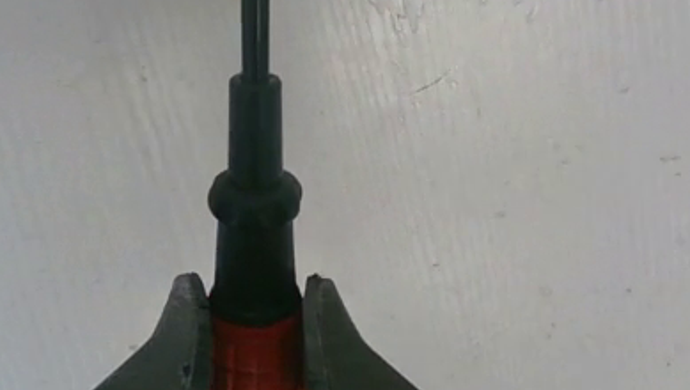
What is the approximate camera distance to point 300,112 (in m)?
0.268

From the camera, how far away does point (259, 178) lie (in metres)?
0.126

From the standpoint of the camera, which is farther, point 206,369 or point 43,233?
point 43,233

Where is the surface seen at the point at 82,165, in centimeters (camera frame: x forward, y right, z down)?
(26.4, -9.3, -1.0)

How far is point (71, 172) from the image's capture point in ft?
0.868

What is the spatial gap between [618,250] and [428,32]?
0.109m

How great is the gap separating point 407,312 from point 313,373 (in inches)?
7.91

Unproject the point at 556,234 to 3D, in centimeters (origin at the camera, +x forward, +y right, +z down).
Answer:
(29.1, 7.7, 1.5)

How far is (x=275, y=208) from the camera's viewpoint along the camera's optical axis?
0.126 meters

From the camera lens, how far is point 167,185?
10.62 inches

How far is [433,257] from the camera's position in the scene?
28.8 cm

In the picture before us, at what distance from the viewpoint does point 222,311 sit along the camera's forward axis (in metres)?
0.128

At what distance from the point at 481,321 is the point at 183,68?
14.6cm

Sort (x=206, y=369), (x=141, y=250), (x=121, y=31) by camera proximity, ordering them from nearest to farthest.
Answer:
(x=206, y=369) < (x=121, y=31) < (x=141, y=250)

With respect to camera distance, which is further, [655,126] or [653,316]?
[653,316]

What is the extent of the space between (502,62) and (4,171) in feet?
0.587

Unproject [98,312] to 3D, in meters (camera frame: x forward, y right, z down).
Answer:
(0.280, -0.093, 0.044)

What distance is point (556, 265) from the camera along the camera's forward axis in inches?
11.57

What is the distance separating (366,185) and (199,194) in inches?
2.36

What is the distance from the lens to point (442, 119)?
274 millimetres

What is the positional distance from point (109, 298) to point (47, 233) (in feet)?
0.110

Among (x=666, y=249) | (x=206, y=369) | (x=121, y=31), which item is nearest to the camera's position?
(x=206, y=369)

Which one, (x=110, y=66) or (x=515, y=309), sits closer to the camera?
(x=110, y=66)
